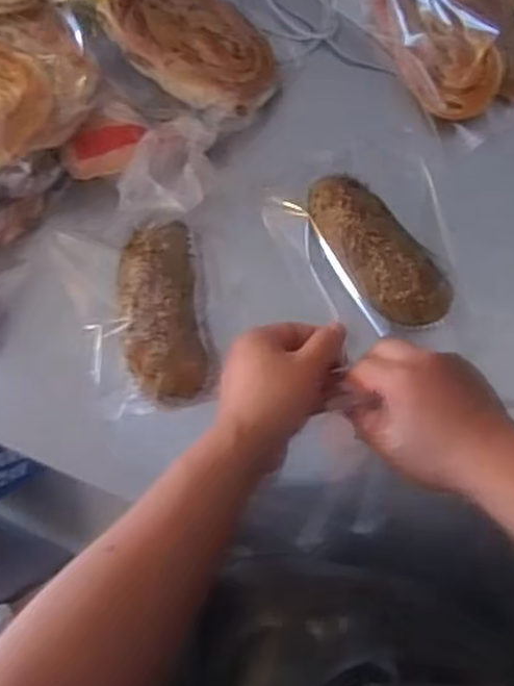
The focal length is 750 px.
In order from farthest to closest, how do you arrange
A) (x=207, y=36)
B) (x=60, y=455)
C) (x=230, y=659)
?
(x=60, y=455) > (x=207, y=36) > (x=230, y=659)

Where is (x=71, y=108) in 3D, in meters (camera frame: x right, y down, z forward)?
(-0.150, -0.192, 0.605)

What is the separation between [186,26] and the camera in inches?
24.07

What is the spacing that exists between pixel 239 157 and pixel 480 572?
1.333 ft

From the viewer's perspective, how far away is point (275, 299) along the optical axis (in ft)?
2.045

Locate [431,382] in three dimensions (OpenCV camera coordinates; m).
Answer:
(0.116, 0.024, 0.495)

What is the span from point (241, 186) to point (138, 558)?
331 millimetres

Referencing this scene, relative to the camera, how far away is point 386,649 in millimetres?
433

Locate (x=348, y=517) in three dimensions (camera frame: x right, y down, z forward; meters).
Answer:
(0.077, 0.139, 0.639)

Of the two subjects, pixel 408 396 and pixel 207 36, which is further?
pixel 207 36

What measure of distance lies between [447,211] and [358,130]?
0.353 feet

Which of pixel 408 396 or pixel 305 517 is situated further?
pixel 305 517

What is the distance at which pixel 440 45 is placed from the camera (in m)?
0.602

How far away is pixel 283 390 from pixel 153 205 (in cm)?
18.6

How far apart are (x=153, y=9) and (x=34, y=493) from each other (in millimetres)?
1005

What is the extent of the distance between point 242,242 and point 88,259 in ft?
0.424

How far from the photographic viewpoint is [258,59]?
620 mm

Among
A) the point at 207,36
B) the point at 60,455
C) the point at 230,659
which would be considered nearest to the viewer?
the point at 230,659

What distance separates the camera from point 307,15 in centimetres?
65.4

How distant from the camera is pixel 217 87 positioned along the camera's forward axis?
59.3 cm

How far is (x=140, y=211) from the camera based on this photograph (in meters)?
0.603

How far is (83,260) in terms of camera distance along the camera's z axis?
25.23 inches

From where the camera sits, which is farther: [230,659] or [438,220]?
[438,220]
